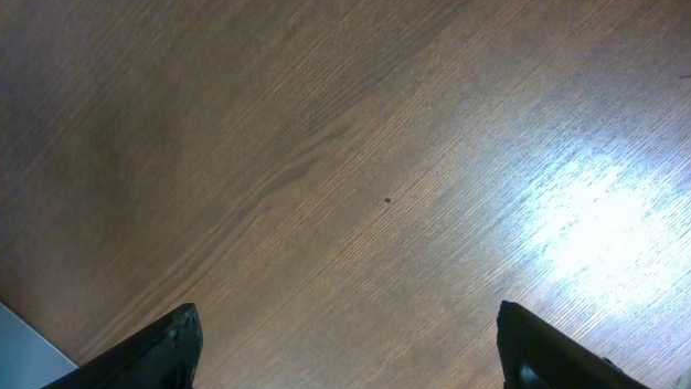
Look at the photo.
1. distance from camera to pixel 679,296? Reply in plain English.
0.321m or so.
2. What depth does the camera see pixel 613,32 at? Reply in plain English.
The camera is 0.292m from pixel 613,32.
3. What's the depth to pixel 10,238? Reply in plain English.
Pixel 10,238 sits about 0.324m away.
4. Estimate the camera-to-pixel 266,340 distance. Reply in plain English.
Around 0.333m.
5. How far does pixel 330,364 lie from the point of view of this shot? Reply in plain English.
0.335m from the camera.
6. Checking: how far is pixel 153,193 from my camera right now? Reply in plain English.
Approximately 0.316m.
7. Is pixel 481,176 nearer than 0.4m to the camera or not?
yes
